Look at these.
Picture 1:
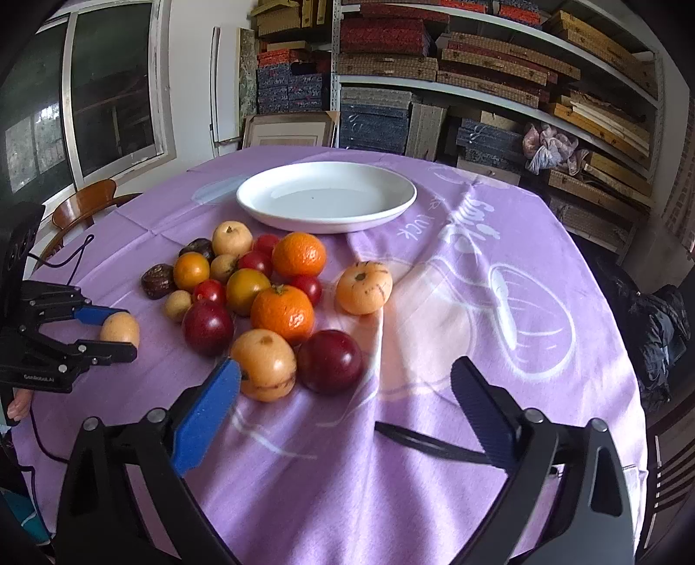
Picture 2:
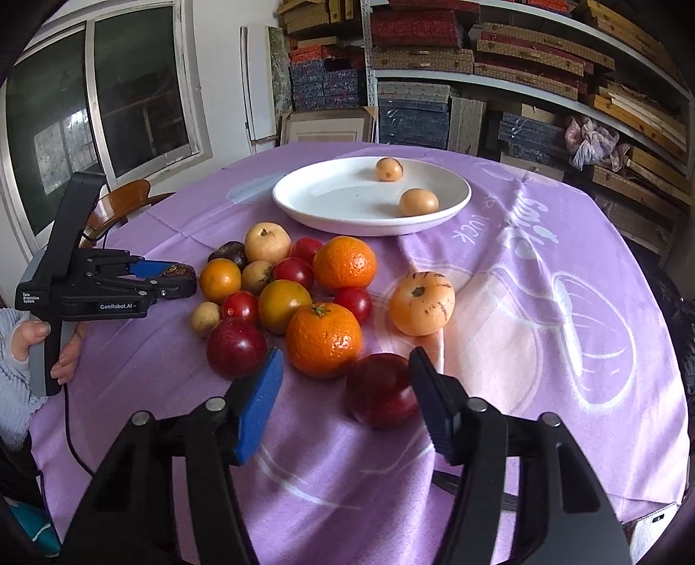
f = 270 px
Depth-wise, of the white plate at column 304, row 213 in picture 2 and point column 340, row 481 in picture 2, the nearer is point column 340, row 481 in picture 2.
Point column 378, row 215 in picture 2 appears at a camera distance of 30.5 cm.
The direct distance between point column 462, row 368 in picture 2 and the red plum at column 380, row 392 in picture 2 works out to 6.7 cm.
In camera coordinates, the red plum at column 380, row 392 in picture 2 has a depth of 11.9 cm.
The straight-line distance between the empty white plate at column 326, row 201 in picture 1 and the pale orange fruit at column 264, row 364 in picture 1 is 29.8 cm.
